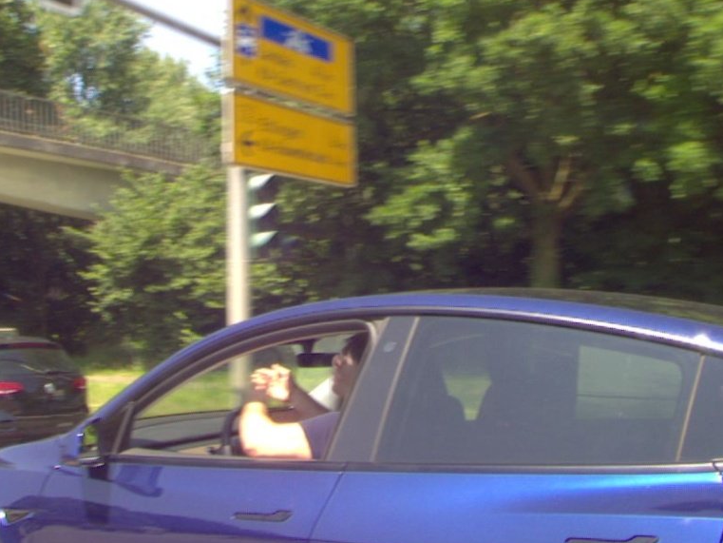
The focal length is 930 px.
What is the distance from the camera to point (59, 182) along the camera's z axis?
2339cm

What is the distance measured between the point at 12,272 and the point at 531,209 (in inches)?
820

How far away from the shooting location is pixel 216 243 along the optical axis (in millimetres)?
21937

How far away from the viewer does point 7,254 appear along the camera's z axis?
3592 centimetres

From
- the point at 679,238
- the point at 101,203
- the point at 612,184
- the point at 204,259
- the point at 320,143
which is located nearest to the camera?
the point at 320,143

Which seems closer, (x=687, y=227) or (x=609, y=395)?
(x=609, y=395)

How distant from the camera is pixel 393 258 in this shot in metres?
22.6

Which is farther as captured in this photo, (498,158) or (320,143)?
(498,158)

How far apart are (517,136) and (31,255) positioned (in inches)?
947

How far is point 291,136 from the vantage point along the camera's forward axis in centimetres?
1390

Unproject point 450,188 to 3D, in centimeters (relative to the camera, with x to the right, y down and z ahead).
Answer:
(165, -150, 1812)

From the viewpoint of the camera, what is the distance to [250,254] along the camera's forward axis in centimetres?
1287

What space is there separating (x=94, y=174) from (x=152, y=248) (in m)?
3.55

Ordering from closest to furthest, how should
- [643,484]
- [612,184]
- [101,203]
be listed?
1. [643,484]
2. [612,184]
3. [101,203]

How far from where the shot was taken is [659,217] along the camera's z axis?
74.6 ft

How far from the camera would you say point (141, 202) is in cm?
2253

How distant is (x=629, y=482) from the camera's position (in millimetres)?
3653

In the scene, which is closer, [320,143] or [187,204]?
[320,143]

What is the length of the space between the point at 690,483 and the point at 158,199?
800 inches

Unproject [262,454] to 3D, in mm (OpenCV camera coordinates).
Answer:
(-380, 670, 3509)

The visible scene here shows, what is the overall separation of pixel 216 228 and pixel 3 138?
5.40m

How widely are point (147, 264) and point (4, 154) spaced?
4346mm

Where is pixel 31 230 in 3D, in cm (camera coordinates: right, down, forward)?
(-1327, -160, 3652)
